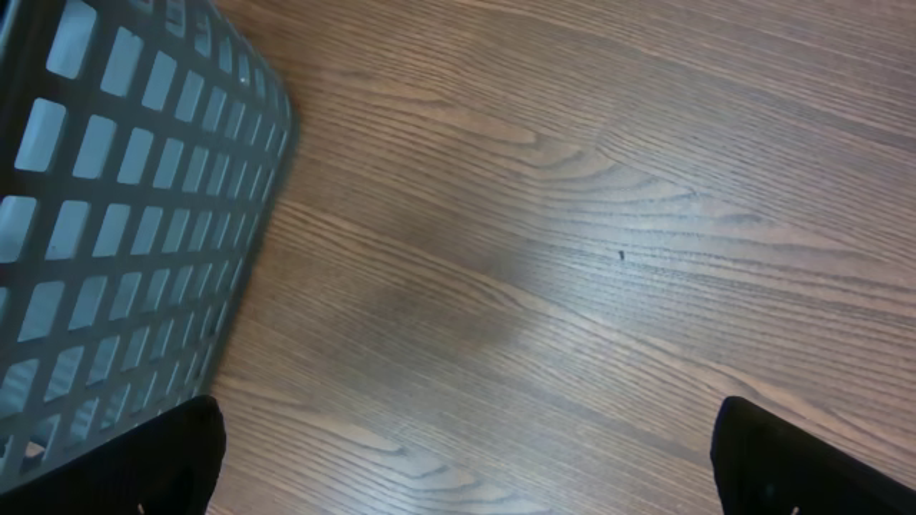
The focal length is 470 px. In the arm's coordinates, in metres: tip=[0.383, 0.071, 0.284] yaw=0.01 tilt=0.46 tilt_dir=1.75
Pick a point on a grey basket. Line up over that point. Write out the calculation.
Grey basket: pixel (150, 128)
Where the gripper would land: (488, 298)
Error right in the picture: about -0.158 m
Error up in the picture: about 0.095 m
Picture right, in the arm's axes = (cos(yaw), sin(yaw)) = (cos(0.01), sin(0.01)) = (1.000, 0.010)
Picture up, in the arm's axes = (-sin(yaw), cos(yaw)) = (-0.010, 1.000)
Move = error right * picture right + error up * picture up = -0.158 * (1.000, 0.010) + 0.095 * (-0.010, 1.000) = (-0.159, 0.093) m
New position = tip + move = (0.383, 0.071) + (-0.159, 0.093) = (0.224, 0.164) m
Length of the move = sqrt((-0.159)^2 + 0.093^2) = 0.184 m
Lined up already (within 0.02 m)? 0.184 >= 0.02, so no
